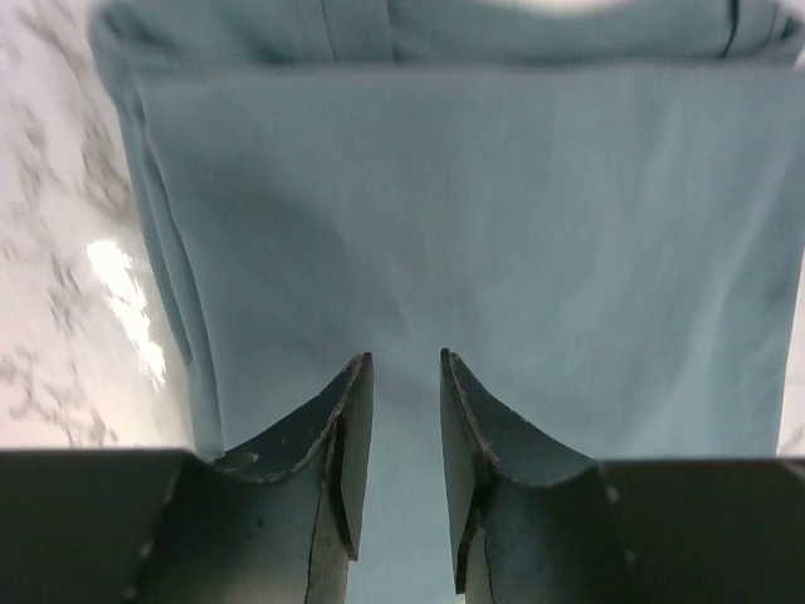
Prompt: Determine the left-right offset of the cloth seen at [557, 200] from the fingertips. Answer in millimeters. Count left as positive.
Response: -56

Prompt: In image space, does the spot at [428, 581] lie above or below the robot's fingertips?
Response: below

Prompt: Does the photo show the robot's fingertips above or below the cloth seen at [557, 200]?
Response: below

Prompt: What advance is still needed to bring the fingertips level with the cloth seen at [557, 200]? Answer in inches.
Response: 2.4

